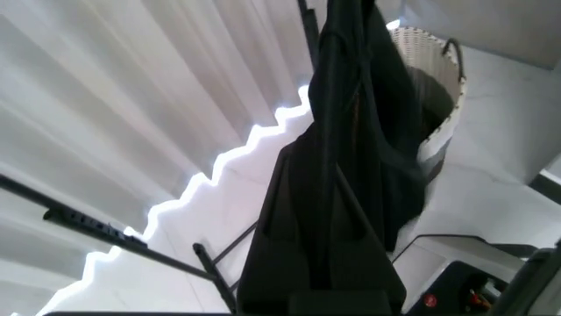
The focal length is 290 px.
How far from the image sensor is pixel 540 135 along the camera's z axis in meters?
1.118

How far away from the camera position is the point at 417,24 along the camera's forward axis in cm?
160.0

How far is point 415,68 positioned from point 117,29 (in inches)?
41.24

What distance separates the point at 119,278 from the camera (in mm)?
1262

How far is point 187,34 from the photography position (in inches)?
40.91

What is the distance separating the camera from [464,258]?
0.759 m

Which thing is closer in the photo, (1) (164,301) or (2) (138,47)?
(2) (138,47)

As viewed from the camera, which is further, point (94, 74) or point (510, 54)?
point (510, 54)

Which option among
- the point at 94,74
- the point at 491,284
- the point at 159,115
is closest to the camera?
the point at 491,284

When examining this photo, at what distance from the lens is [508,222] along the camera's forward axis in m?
0.990

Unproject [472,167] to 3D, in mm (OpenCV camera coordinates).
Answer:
(772, 28, 1120)

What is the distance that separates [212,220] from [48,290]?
2.637 feet

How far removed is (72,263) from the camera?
50.90 inches

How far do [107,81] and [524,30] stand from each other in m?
1.724

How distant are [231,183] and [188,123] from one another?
35.1cm

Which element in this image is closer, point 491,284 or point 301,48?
point 491,284

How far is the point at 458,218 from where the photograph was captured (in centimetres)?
104.0

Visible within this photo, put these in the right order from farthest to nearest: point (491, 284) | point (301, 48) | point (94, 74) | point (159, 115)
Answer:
point (301, 48) → point (159, 115) → point (94, 74) → point (491, 284)

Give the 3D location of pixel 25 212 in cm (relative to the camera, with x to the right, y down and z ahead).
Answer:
(-95.5, 19.9, 106.0)

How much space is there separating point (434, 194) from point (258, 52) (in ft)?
3.080

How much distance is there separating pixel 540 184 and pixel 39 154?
5.741ft

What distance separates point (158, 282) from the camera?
1.210 metres

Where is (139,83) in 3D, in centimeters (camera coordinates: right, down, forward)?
(-51.1, -28.1, 103.8)
